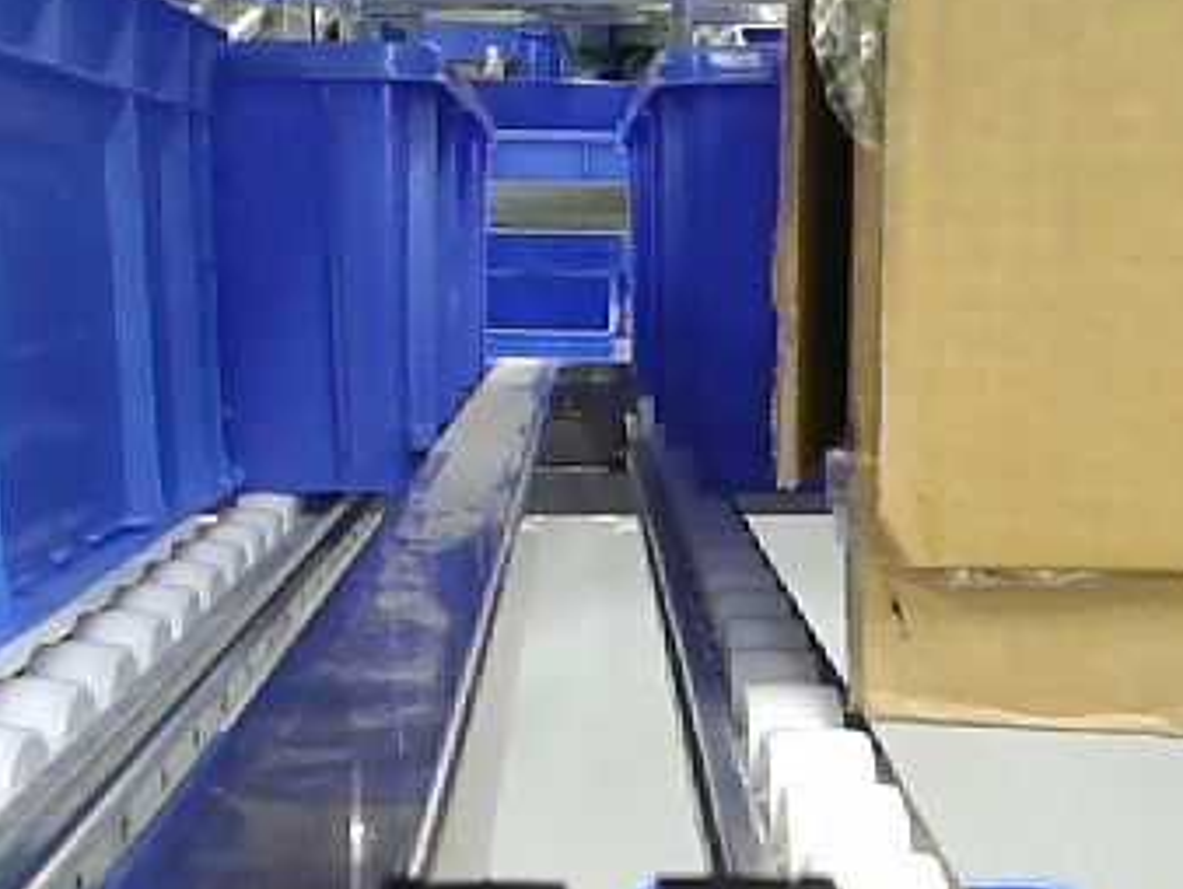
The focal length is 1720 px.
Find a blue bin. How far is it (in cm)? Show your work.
Pixel: (348, 145)
Edges: (348, 43), (348, 488)
Apparent size = 488 − 43 = 445 px
Physical size ≈ 16.9 cm
Depth = focal length × physical size ÷ apparent size = 1720 × 16.9 ÷ 445 = 65.3 cm
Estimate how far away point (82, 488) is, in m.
0.458
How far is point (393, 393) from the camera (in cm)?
67.6
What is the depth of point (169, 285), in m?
0.552
